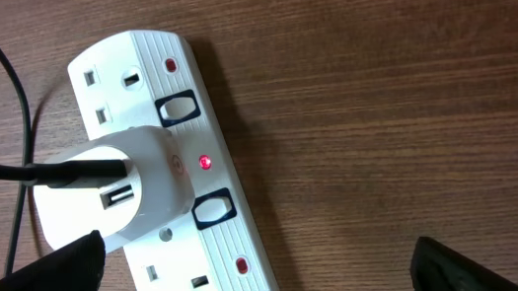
[request] How far is the red light at (205, 160) in front of your fingers, counting only the gripper's forward direction?
[reply] 73 millimeters.
[request] how far left or right do the fingers have to go to be in line with the red light at (205, 160)
[reply] Left: 28 millimeters.
[request] In the direction the gripper is pointing, how far off is the white adapter at (124, 208)?
[reply] 31 millimeters.
[request] Is the tool tip left of the white adapter at (124, 208)? Reply YES or NO.
[reply] NO.
